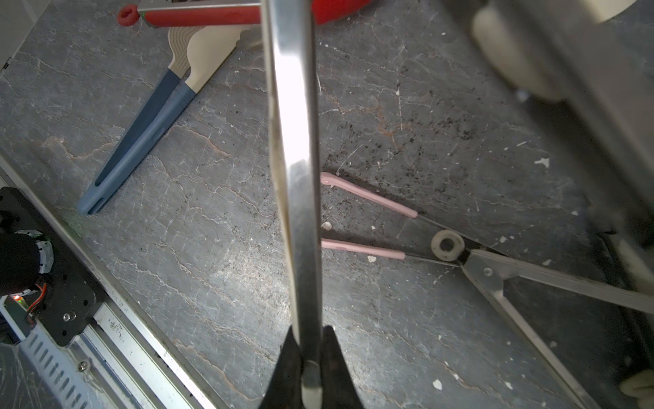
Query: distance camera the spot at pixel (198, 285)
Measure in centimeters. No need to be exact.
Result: 24 centimeters
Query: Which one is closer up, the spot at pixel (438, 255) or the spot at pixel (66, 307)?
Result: the spot at pixel (438, 255)
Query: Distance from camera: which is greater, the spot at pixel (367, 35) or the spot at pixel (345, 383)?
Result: the spot at pixel (367, 35)
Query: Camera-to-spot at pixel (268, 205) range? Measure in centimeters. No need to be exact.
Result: 23 centimeters
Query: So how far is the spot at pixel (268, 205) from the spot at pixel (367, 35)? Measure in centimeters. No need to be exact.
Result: 19 centimeters
